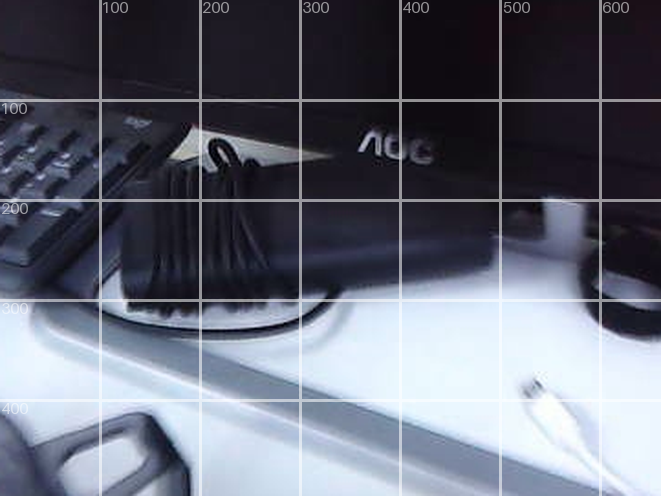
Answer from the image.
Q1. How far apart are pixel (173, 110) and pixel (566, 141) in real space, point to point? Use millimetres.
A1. Around 132 mm.

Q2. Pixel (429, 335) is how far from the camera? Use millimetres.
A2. Somewhere near 323 mm.

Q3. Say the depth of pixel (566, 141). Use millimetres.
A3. I'd estimate 236 mm.

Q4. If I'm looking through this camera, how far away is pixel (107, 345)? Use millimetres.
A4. It's about 315 mm away.

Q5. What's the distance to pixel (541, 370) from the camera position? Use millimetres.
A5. That's 308 mm.

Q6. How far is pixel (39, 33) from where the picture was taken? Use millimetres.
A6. I'd say 292 mm.

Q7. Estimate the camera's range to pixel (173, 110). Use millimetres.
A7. I'd say 289 mm.

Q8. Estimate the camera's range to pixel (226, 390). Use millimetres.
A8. Roughly 297 mm.

